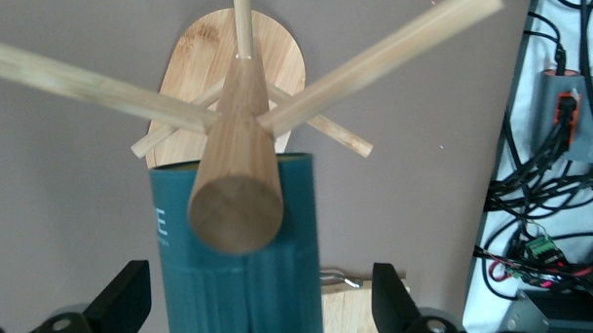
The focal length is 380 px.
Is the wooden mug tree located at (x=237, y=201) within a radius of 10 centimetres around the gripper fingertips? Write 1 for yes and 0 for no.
1
